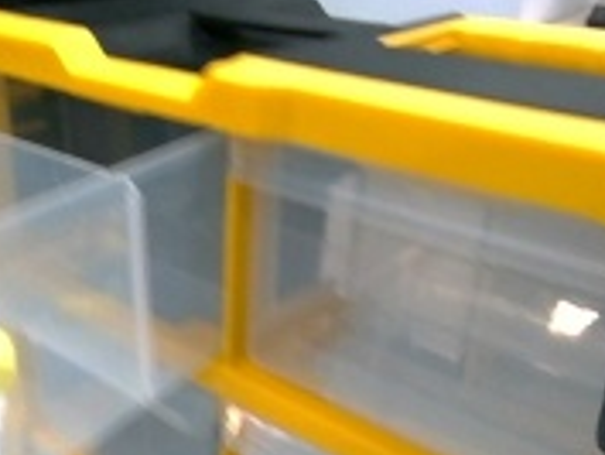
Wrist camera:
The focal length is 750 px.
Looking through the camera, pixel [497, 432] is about 19.9 cm away.
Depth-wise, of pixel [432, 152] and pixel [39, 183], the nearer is pixel [432, 152].
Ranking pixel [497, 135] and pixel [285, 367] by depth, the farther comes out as pixel [285, 367].
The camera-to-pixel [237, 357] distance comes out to 24.2 cm.
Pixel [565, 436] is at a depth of 18.9 cm.
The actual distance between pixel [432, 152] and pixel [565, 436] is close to 7.8 cm.
